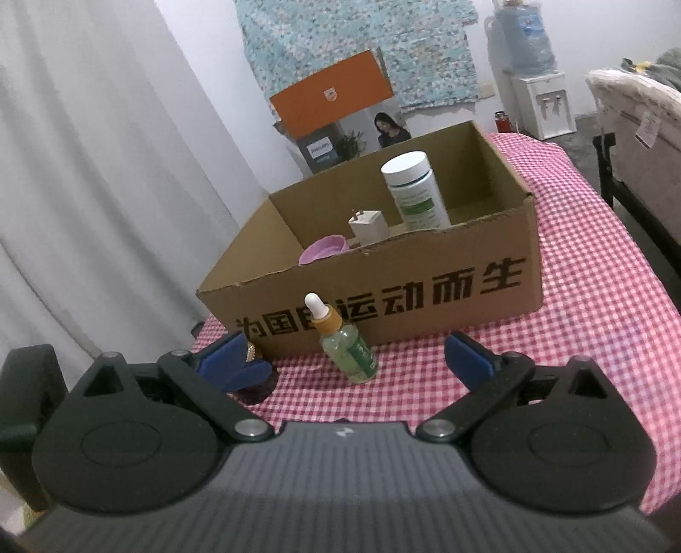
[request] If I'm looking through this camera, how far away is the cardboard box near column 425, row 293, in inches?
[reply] About 9.4 inches.
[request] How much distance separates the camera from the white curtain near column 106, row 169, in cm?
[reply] About 102.9 centimeters.
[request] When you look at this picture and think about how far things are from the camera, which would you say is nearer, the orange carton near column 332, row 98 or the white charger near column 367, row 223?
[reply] The white charger.
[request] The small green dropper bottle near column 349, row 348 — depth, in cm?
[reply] About 24.0 centimeters.
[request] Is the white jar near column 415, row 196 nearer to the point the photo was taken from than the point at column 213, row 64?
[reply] Yes.
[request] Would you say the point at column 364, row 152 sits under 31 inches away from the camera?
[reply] No.
